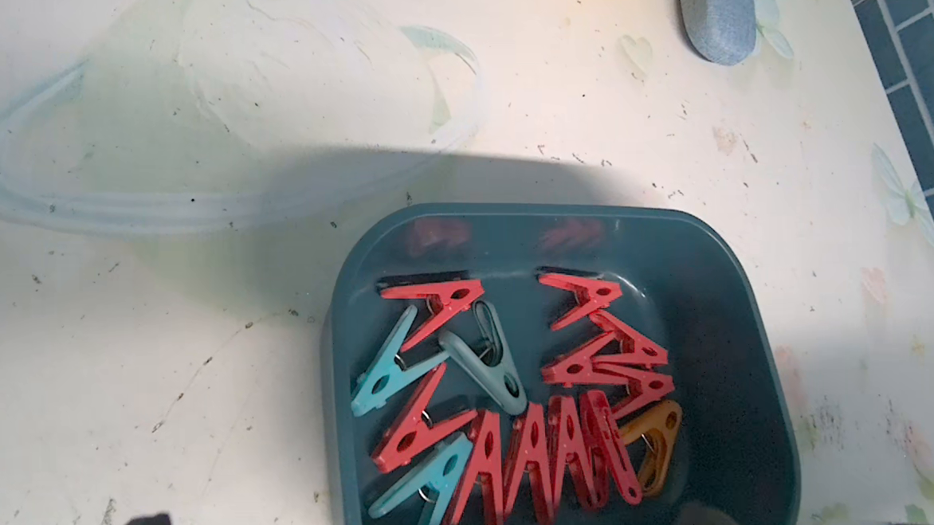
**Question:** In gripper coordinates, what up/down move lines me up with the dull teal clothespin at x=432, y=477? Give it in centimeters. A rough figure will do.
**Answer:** down: 13

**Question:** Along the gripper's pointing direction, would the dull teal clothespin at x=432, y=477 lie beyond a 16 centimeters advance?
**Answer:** No

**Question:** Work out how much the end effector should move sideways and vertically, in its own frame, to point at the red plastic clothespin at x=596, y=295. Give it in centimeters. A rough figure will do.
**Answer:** right: 10, down: 10

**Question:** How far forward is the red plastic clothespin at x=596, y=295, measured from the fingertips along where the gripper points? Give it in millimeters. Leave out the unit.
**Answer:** 204

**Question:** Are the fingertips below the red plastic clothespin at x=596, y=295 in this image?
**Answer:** Yes

